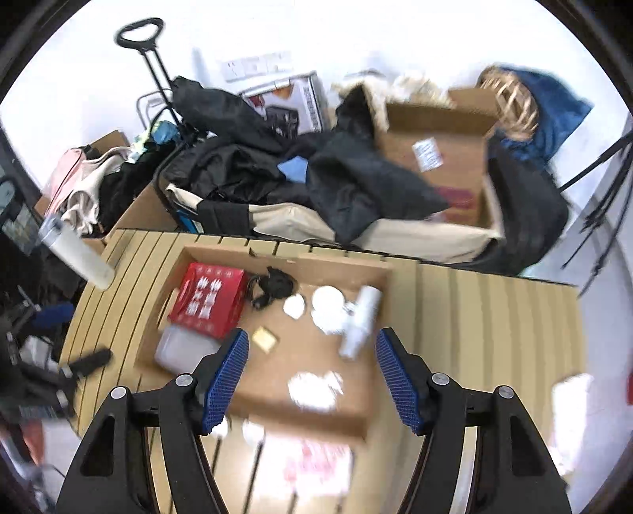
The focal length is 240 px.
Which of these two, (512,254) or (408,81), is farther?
(408,81)

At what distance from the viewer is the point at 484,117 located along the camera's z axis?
261 mm

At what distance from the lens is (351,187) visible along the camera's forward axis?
349 millimetres

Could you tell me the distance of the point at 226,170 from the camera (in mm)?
448

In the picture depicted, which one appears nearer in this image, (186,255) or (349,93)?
(186,255)

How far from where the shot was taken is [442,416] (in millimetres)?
56

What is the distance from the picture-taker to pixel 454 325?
30.0cm

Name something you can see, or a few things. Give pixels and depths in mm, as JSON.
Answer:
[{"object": "white lid", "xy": [327, 301], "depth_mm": 324}, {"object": "white cap", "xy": [294, 305], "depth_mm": 329}, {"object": "white tube", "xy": [358, 320], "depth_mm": 298}]

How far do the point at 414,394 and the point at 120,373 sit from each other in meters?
0.478

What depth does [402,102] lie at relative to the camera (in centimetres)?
29.1

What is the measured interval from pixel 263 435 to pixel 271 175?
0.468 m

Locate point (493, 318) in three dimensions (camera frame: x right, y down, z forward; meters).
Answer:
(0.277, 0.076, 0.292)

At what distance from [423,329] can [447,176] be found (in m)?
0.303

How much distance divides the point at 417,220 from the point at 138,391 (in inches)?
21.67

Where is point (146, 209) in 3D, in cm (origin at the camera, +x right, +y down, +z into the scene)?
(-50.5, -18.0, 60.0)

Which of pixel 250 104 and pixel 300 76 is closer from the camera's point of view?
pixel 300 76

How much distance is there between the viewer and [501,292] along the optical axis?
0.310 meters

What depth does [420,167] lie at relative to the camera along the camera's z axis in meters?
0.409
